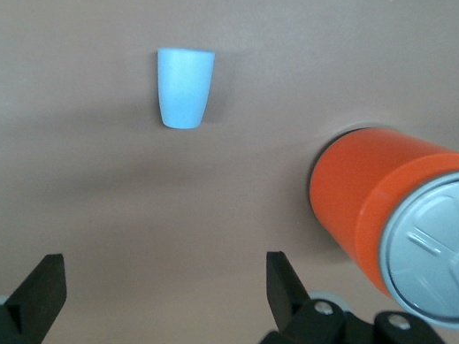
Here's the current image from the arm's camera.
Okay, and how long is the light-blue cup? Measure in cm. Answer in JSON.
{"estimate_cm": 11.0}
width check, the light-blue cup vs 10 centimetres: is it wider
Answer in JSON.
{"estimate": false}
